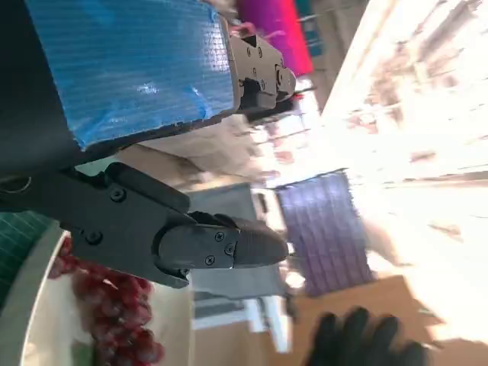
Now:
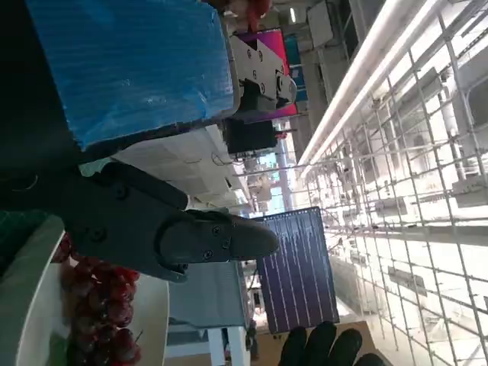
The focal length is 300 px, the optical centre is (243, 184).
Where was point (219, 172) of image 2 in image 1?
[238, 143]
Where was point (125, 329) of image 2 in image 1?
[145, 329]
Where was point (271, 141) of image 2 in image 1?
[287, 106]
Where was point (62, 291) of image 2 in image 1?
[76, 300]
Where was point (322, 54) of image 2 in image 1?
[336, 0]
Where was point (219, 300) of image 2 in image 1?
[251, 272]
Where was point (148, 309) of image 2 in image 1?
[170, 301]
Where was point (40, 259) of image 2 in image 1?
[34, 283]
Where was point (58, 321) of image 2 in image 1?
[76, 329]
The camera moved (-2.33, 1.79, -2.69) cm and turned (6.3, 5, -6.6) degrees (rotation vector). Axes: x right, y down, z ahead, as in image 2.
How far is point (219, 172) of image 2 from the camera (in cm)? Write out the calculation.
Same point in image 1: (238, 143)
Lens distortion: small
Corrected for the turn = (238, 143) rotated by (-6.3, -5, 6.6) degrees = (215, 174)
Disparity in x = 215 - 219 = -4 px, too small to triangulate
Depth ≈ 281.2 cm
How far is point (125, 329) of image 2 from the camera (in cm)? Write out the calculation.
Same point in image 1: (145, 329)
Lens distortion: small
Corrected for the turn = (145, 329) rotated by (-6.3, -5, 6.6) degrees = (88, 363)
Disparity in x = 88 - 125 = -37 px
Pixels from centre = 88 - 243 = -155 px
Depth = (focal length · move right - pixels from centre · move ahead) / disparity = (300 · (-2.33) - (-155) · (-2.69)) / (-37) = (-699 - 416.95) / (-37) = -1115.95 / (-37) = 30.2 cm
